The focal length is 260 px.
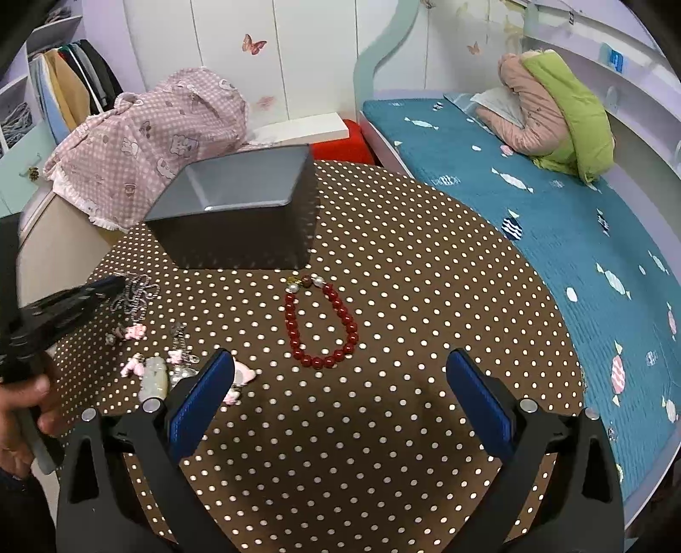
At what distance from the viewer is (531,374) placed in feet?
0.470

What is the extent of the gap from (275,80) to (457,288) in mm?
1410

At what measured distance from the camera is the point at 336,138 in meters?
1.107

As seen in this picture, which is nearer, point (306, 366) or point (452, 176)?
point (306, 366)

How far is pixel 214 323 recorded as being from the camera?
0.193 m

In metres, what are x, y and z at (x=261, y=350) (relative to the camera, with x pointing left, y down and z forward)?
(0.057, 0.053, 0.178)

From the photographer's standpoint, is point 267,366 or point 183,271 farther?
point 183,271

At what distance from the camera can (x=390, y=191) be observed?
0.272m

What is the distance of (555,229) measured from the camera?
0.597 metres

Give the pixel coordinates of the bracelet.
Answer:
(321, 323)

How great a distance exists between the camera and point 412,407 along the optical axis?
14.6cm

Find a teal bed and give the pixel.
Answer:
(531, 212)

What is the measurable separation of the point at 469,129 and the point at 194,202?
1.231 m

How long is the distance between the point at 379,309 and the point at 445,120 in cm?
126.2

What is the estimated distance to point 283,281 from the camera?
0.702 ft

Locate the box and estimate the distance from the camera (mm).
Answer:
[238, 212], 168 mm

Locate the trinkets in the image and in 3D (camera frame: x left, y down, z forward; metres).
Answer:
[161, 362], at (0.143, 0.068, 0.168)

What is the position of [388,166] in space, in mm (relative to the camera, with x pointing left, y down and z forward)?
(-200, -461, 1016)

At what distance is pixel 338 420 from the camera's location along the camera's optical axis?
0.146m

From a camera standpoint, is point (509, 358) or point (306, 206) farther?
point (306, 206)

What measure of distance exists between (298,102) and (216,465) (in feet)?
4.973

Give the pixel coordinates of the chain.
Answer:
[138,293]
